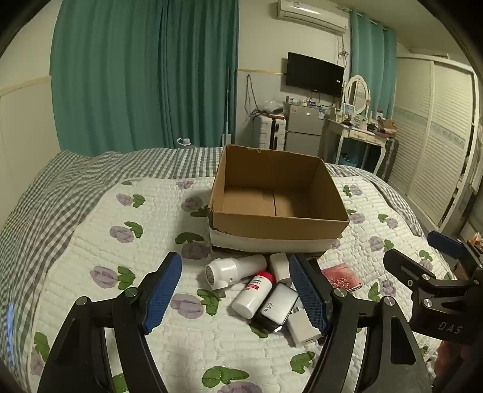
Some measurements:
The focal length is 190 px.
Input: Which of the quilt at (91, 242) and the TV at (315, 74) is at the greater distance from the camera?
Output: The TV, it's more distant.
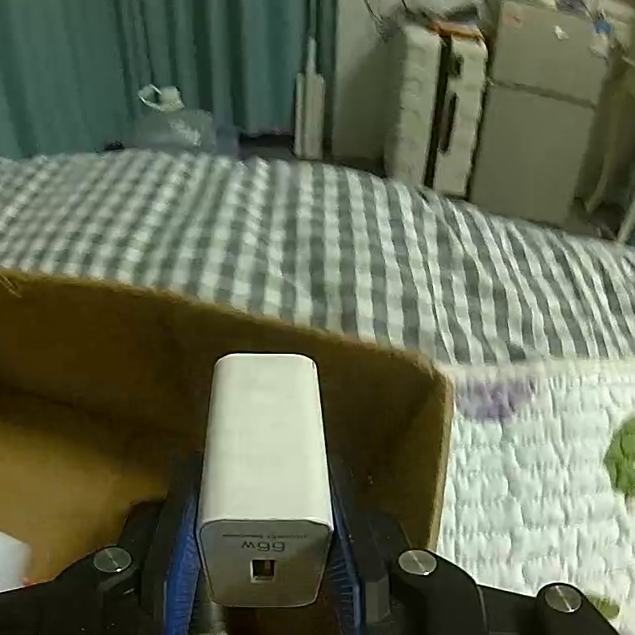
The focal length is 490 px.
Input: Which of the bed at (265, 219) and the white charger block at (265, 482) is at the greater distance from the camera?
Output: The bed, it's more distant.
